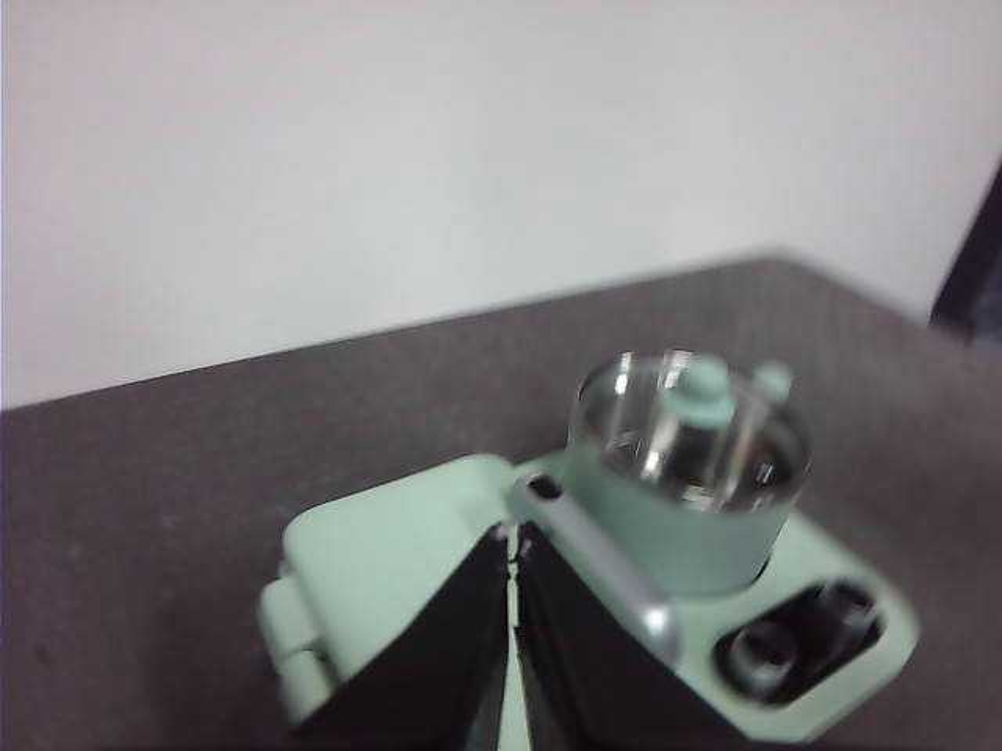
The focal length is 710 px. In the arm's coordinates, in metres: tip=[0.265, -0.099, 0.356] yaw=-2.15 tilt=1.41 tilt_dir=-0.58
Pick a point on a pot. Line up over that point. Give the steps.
Pot: pixel (675, 518)
Where the gripper would land: below the picture
Offset right in the picture ≈ 0.100 m
Offset up in the picture ≈ 0.230 m
Picture right, in the arm's axes = (cos(yaw), sin(yaw)) = (cos(-2.15), sin(-2.15)) = (-0.547, -0.837)
Picture up, in the arm's axes = (-sin(yaw), cos(yaw)) = (0.837, -0.547)
Move = offset right * picture right + offset up * picture up = 0.100 * (-0.547, -0.837) + 0.230 * (0.837, -0.547) = (0.138, -0.210) m
New position = tip + move = (0.265, -0.099) + (0.138, -0.210) = (0.403, -0.309) m
Length of the move = sqrt(0.138^2 + (-0.210)^2) = 0.251 m
Lined up before the move (within 0.02 m)? 0.251 >= 0.02, so no
